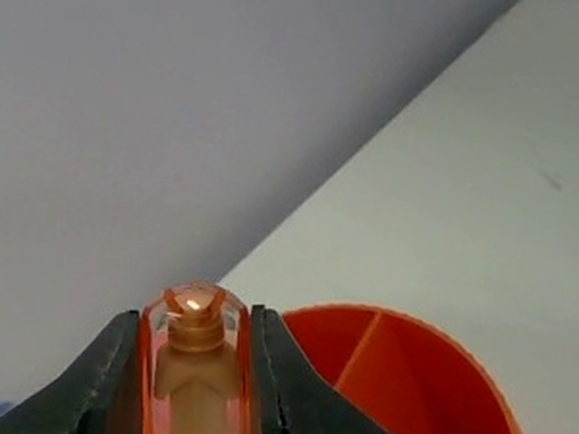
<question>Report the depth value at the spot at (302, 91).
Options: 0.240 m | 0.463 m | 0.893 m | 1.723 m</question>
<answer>0.463 m</answer>
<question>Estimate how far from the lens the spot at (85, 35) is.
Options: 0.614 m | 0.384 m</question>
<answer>0.384 m</answer>
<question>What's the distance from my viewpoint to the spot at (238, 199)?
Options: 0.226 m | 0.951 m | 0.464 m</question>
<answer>0.464 m</answer>
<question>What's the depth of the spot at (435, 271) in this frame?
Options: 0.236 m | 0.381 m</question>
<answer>0.381 m</answer>
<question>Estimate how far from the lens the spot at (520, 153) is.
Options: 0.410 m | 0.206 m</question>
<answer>0.410 m</answer>
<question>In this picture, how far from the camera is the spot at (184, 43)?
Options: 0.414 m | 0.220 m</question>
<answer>0.414 m</answer>
